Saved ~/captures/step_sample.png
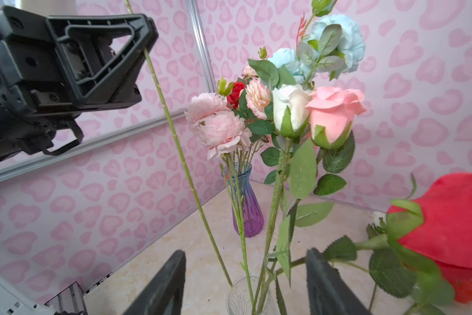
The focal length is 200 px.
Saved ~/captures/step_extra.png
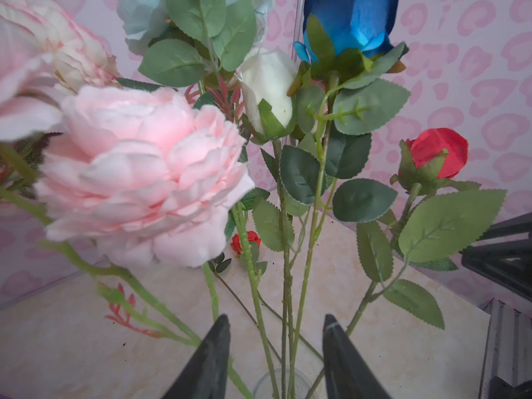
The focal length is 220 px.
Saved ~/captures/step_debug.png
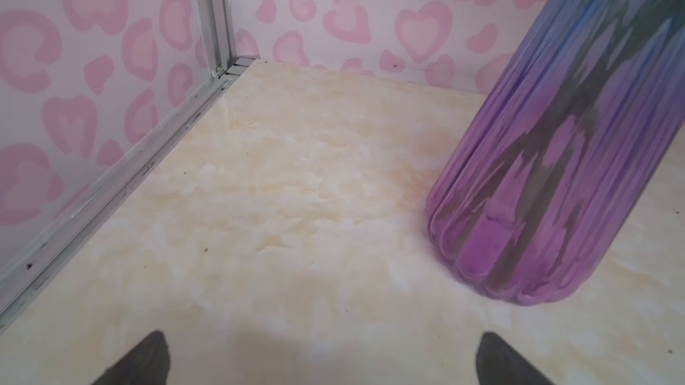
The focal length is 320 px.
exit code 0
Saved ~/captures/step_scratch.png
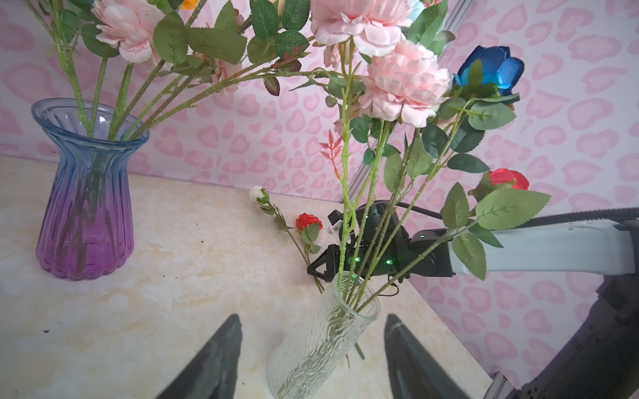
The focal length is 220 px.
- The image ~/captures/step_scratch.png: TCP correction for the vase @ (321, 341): Right by 15 mm, then down by 187 mm
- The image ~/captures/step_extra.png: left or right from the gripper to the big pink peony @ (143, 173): Left
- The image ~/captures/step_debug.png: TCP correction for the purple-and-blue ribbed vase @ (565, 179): Right by 126 mm, then up by 11 mm
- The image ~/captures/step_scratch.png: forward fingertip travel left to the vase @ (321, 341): 113 mm
